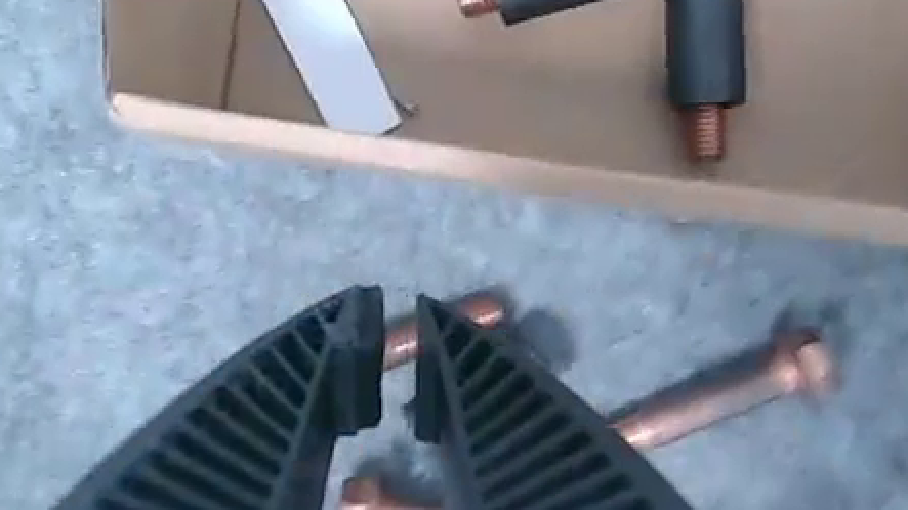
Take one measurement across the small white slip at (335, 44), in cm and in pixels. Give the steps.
Actual size: about 1.9 cm
Opposite edges: (295, 65), (361, 32)
Size in pixels = sqrt((361 - 295)^2 + (65 - 32)^2) = 74 px
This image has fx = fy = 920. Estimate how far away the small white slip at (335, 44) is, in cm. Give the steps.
Depth = focal length * actual size / size in pixels = 920 * 1.9 / 74 = 23.6 cm
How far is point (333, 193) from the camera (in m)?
0.23
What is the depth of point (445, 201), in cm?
23.0
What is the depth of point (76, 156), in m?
0.23
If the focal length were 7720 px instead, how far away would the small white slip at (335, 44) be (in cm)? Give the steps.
Depth = focal length * actual size / size in pixels = 7720 * 1.9 / 74 = 198.2 cm
